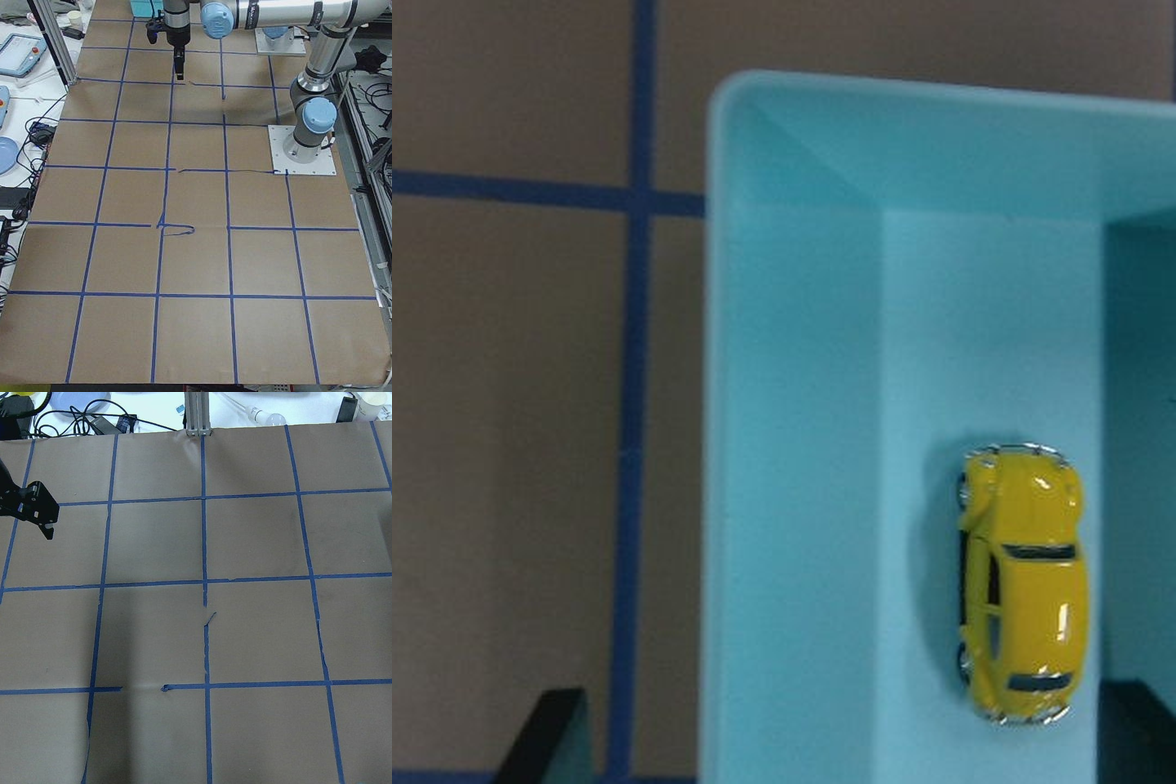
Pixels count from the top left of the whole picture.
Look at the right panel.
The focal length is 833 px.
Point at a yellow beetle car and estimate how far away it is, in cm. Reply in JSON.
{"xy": [1021, 586], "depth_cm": 30.6}
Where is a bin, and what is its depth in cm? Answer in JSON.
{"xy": [790, 509], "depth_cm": 34.3}
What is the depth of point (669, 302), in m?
0.344
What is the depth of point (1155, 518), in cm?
36.0
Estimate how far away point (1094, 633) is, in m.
0.356
